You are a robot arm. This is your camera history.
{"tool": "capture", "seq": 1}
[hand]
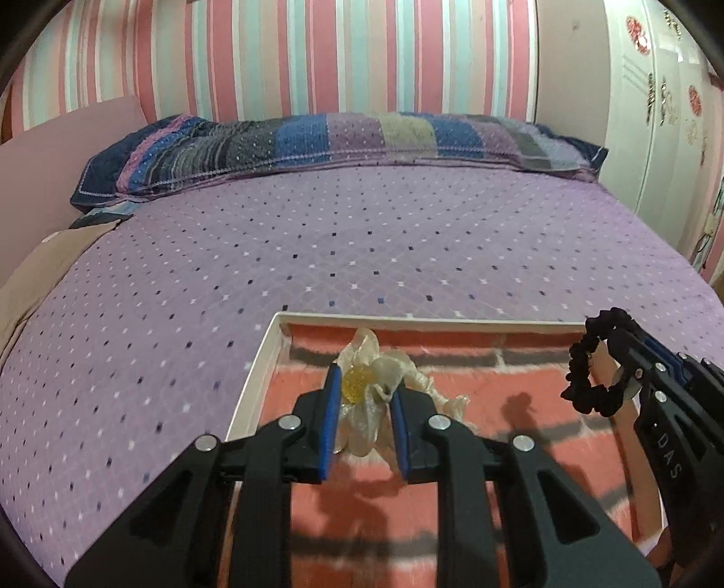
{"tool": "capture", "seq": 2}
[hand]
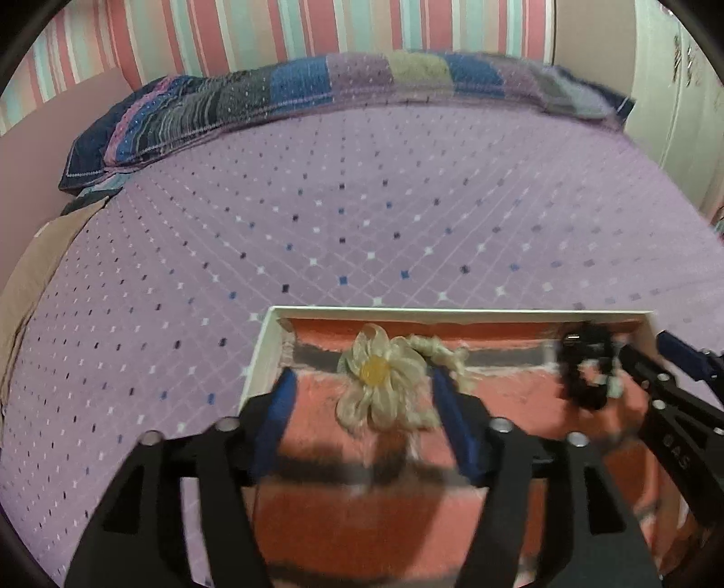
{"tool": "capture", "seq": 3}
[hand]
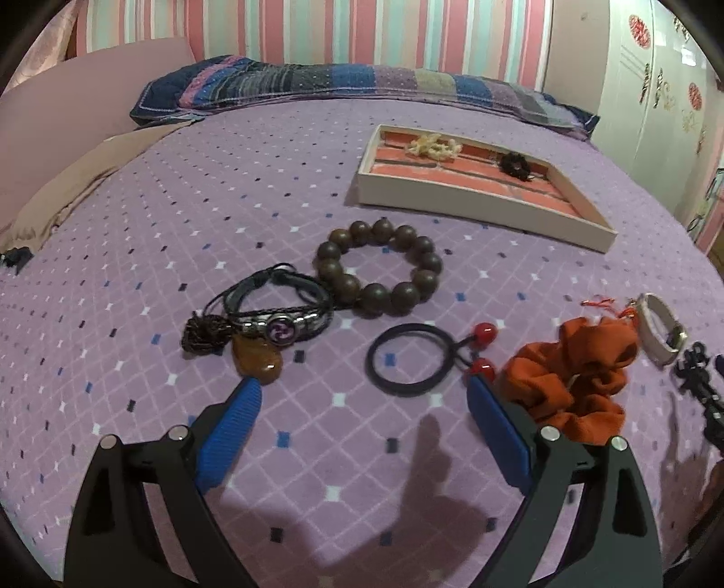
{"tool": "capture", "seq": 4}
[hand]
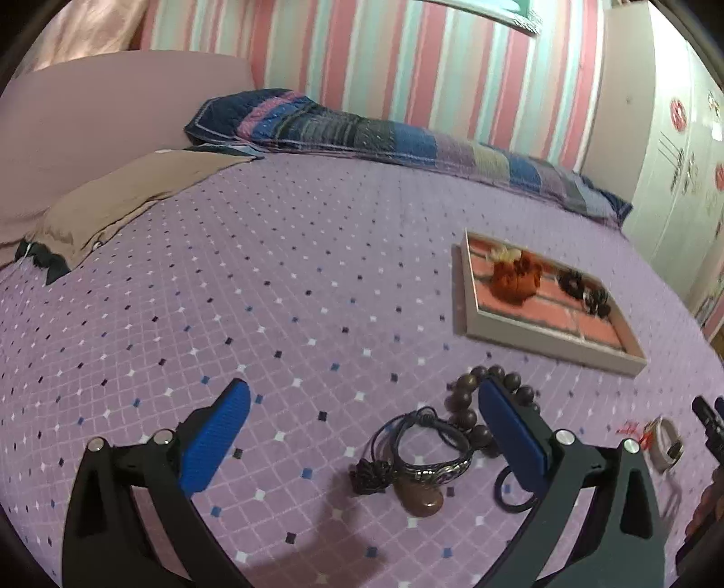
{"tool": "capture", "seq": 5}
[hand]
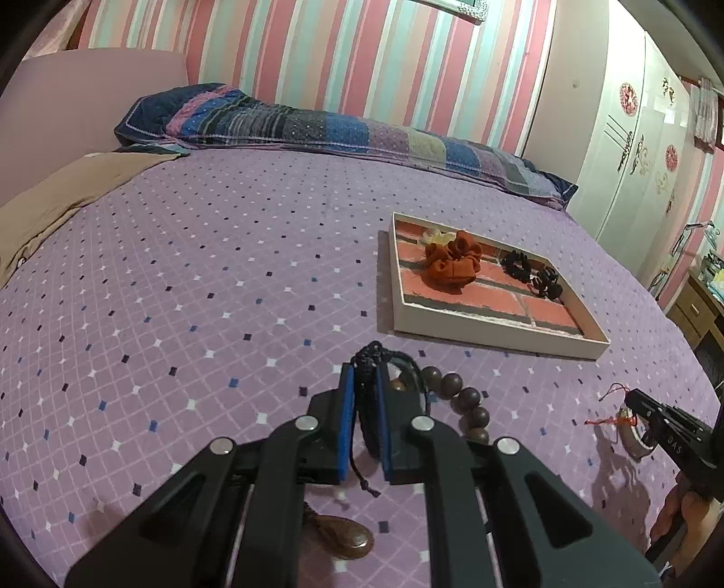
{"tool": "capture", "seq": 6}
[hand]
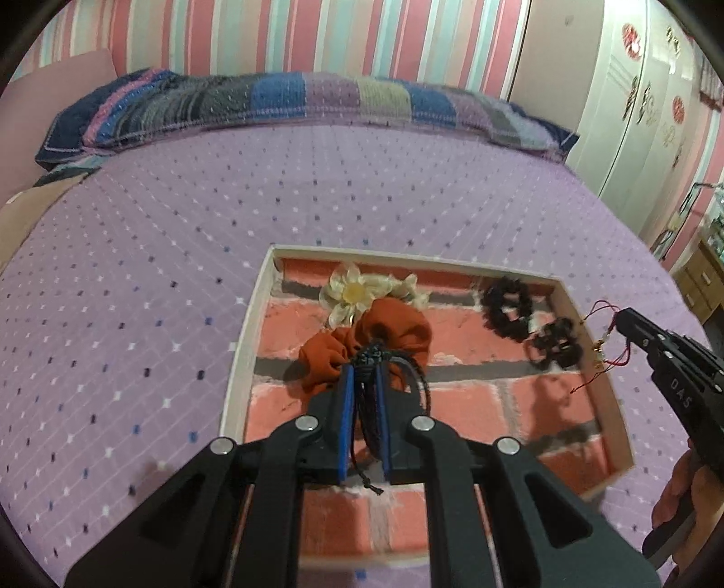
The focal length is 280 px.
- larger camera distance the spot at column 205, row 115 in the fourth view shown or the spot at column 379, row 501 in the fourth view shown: The spot at column 205, row 115 in the fourth view shown
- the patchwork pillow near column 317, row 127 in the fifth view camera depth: 90.0 centimeters
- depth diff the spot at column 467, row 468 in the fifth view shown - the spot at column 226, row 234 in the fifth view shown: -31.1 centimeters
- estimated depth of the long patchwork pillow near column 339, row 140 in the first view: 72.4 centimeters
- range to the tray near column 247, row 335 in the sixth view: 18.3 centimeters
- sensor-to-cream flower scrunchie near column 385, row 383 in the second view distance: 15.7 centimeters
